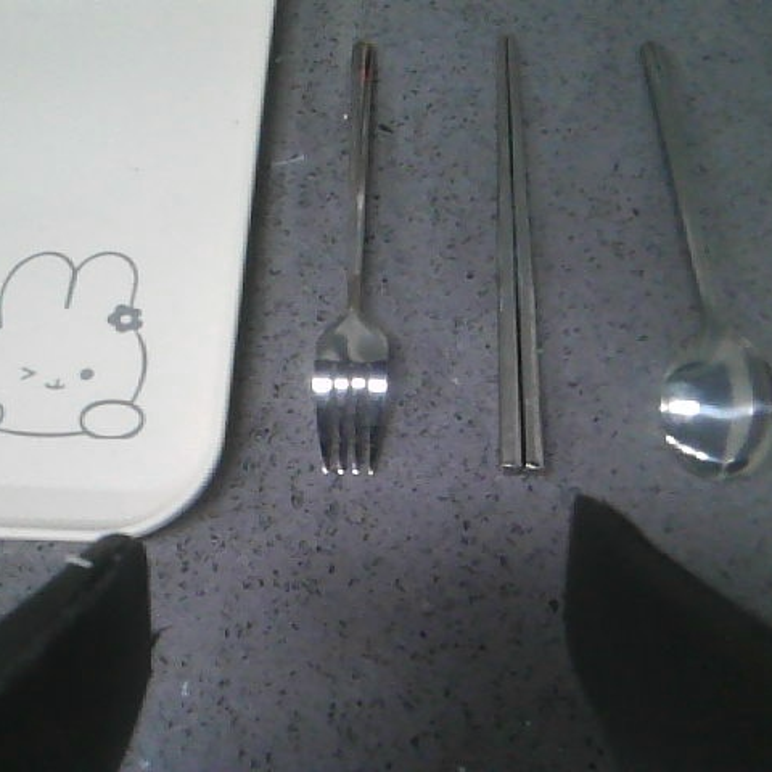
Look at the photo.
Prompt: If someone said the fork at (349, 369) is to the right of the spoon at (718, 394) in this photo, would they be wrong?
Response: Yes.

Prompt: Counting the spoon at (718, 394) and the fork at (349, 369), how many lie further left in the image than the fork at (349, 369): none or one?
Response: None.

